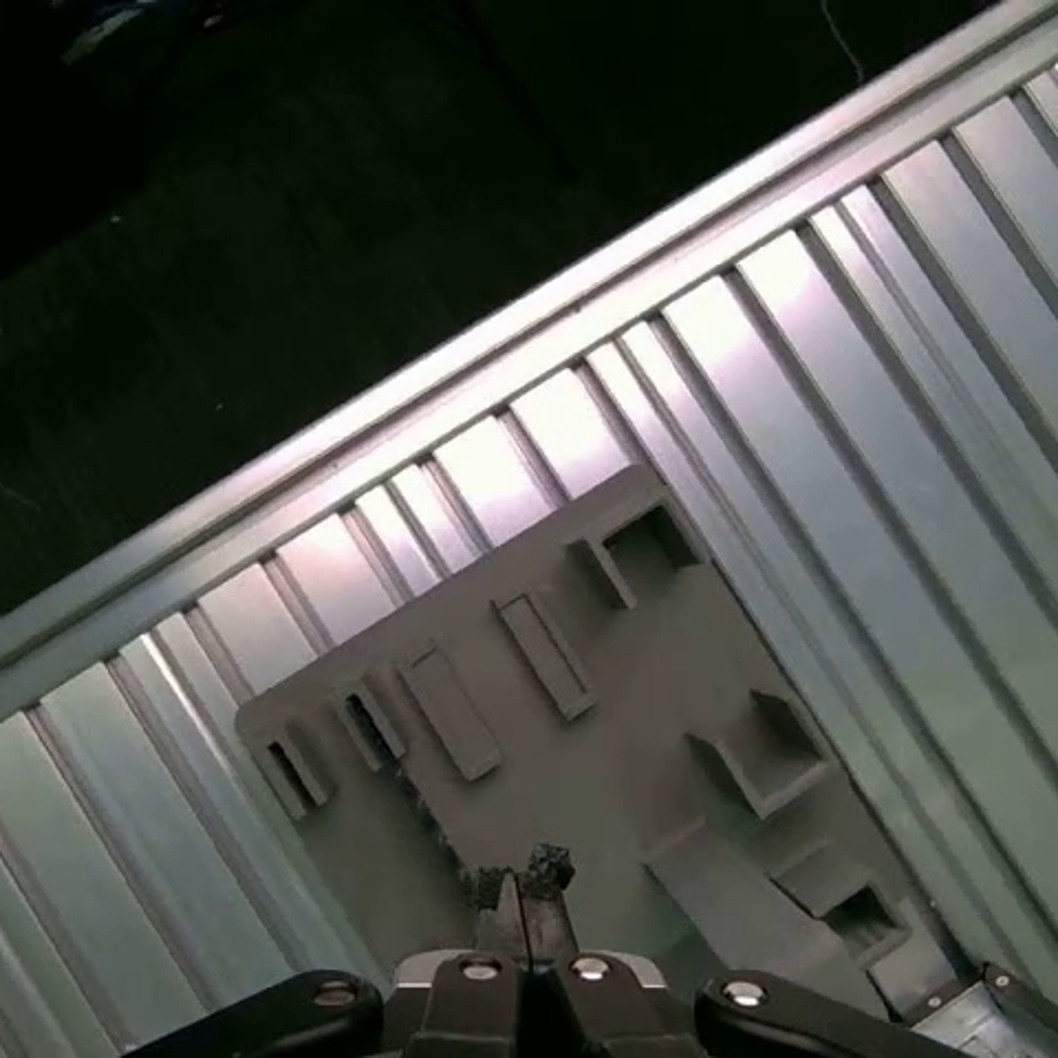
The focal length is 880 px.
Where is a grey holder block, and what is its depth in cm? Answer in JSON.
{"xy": [765, 759], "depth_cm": 36.1}
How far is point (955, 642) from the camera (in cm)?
38.0
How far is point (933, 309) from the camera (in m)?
0.388
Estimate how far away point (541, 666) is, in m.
0.360
